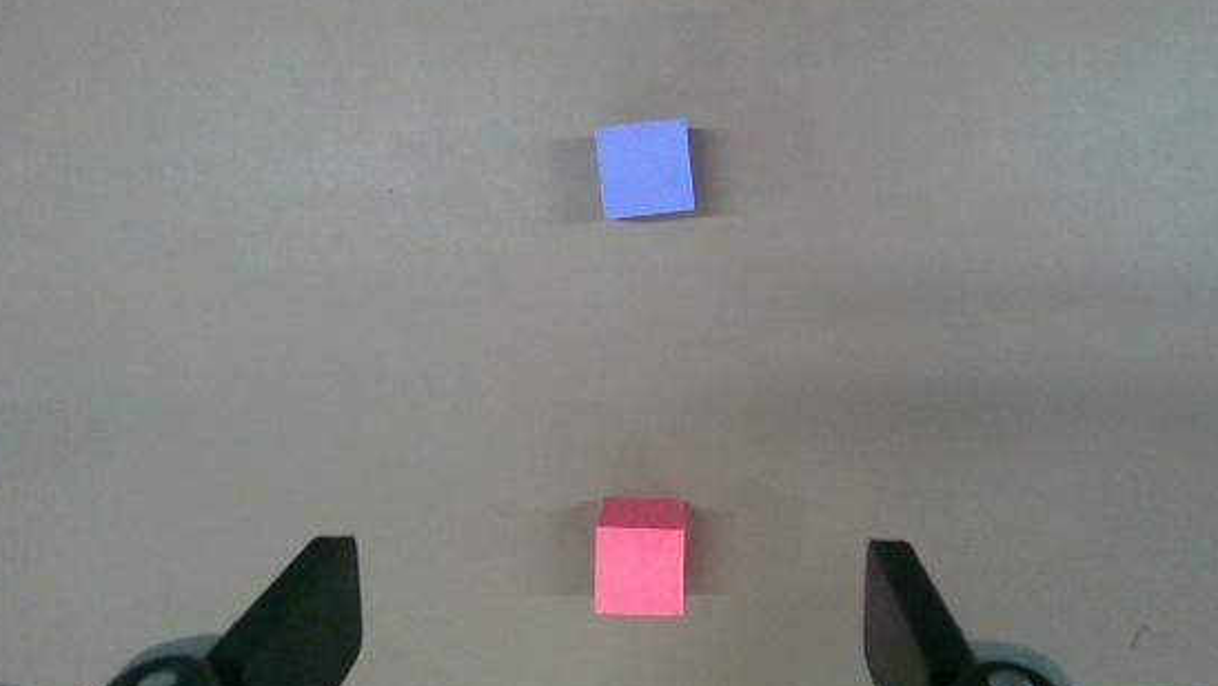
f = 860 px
The estimated distance from the purple-blue cube at <646, 172> to the red-pink cube at <642, 531> is 24.2 centimetres.
The camera is separated from the purple-blue cube at <646, 172> by 56.8 centimetres.
The estimated width of the purple-blue cube at <646, 172> is 6.1 centimetres.
For the red-pink cube at <642, 531>, the width is 5.7 centimetres.
